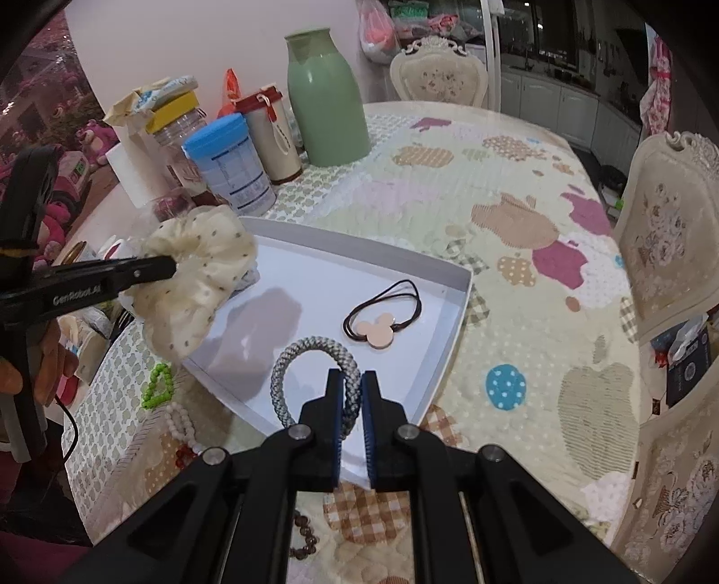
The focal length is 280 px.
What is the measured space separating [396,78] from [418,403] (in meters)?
1.424

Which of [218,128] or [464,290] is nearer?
[464,290]

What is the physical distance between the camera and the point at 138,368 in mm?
299

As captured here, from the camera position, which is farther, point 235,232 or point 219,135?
point 219,135

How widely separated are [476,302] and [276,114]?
1.355ft

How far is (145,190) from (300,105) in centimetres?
33.5

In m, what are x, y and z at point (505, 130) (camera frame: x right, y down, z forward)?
(0.393, -0.438, 0.490)

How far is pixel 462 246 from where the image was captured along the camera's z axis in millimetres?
300

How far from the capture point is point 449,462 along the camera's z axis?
6.4 centimetres

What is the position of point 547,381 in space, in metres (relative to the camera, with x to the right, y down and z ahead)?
(0.181, 0.067, 0.193)

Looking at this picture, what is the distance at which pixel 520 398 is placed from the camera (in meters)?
0.193

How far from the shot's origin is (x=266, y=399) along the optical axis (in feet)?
0.790

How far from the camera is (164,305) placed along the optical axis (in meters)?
0.171

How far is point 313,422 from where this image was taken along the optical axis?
8.8 centimetres

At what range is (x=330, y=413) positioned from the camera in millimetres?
91

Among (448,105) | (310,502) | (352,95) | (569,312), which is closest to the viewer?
(310,502)

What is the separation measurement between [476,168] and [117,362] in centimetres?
66.9

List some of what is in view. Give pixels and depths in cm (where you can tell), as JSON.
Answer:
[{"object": "thin black hair tie", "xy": [382, 314]}, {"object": "quilted tablecloth", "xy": [516, 251], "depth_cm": 28.0}, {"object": "bead bracelet", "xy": [157, 386]}, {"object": "woven cord ring", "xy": [314, 373]}, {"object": "shallow white cardboard tray", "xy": [454, 332], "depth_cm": 22.8}, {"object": "tall flask", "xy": [325, 96], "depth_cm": 36.9}]
